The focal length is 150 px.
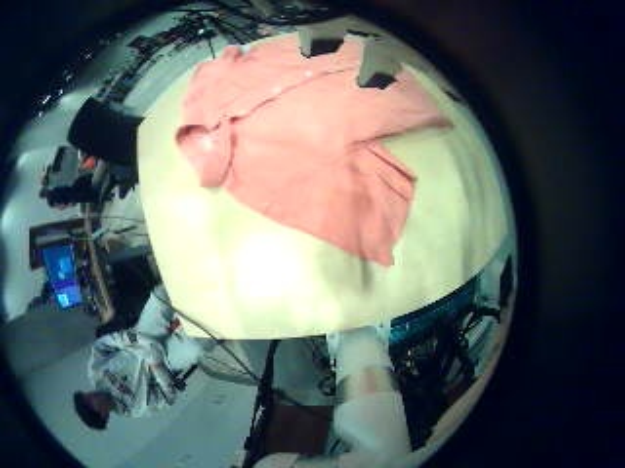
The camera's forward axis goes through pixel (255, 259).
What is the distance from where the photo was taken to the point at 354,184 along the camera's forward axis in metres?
0.162

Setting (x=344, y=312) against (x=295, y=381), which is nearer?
(x=344, y=312)

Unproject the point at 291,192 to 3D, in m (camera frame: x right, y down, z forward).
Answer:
(0.054, -0.101, 0.202)

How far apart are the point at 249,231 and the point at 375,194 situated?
0.201 meters

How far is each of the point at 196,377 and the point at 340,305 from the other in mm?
2178

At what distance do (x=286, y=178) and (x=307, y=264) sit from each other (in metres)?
0.134

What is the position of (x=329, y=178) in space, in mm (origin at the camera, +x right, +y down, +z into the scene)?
(103, -114, 175)

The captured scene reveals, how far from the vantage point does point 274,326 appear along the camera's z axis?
10.25 inches

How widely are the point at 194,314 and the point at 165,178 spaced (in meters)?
0.352

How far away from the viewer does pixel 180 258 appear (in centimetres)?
31.8

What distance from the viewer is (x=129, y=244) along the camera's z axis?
1740 millimetres

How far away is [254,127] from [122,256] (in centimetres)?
116.2

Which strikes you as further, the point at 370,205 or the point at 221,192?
the point at 221,192

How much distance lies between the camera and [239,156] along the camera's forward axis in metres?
0.213

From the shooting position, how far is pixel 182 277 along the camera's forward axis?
0.329m

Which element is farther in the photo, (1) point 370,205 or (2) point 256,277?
(2) point 256,277

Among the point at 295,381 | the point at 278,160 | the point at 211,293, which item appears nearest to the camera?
the point at 278,160

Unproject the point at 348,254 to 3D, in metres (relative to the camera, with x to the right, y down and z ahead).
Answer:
(0.135, -0.007, 0.190)

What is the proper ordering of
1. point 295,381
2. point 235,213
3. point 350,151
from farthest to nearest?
point 295,381
point 235,213
point 350,151

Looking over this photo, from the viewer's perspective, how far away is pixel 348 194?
0.558 ft

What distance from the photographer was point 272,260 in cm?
23.6

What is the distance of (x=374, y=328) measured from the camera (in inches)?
8.15

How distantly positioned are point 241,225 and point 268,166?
0.105 m
